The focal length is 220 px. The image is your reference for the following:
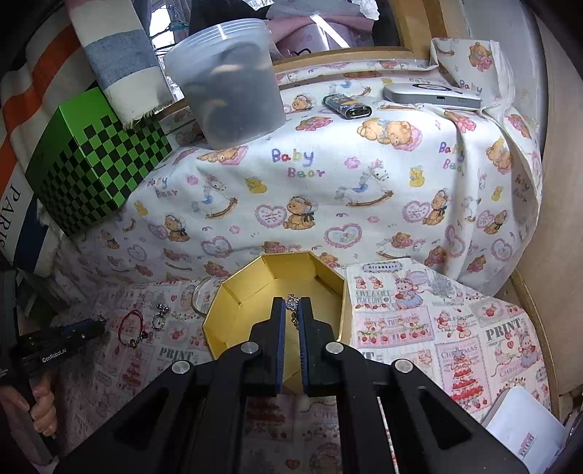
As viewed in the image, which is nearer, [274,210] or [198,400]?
[198,400]

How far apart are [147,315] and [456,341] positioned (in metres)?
0.361

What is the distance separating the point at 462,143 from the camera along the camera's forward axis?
0.121m

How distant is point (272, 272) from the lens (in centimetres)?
23.3

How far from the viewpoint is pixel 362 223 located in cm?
19.7

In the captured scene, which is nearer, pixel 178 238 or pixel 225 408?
pixel 225 408

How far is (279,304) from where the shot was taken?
11.2 centimetres

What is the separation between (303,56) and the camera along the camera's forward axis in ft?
0.701

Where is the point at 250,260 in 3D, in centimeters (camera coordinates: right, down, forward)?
(-4.5, 1.6, 24.3)

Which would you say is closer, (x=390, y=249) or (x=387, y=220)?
(x=387, y=220)

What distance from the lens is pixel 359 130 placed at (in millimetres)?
136

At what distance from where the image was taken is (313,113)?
182mm

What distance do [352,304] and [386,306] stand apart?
3.3cm

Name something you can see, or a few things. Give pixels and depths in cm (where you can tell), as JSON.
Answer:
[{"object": "red bracelet", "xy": [131, 328]}, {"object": "green checkered box", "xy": [98, 164]}, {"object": "white box", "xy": [521, 427]}, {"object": "thin silver chain", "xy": [292, 310]}, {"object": "open yellow octagonal box", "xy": [255, 288], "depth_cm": 23.1}, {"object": "lighter", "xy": [348, 108], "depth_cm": 14.5}]

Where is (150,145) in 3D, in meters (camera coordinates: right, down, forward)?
(-0.174, -0.124, 0.216)

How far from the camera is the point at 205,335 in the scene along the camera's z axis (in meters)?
0.166

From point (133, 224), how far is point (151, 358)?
159mm

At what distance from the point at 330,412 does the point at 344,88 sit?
302 millimetres
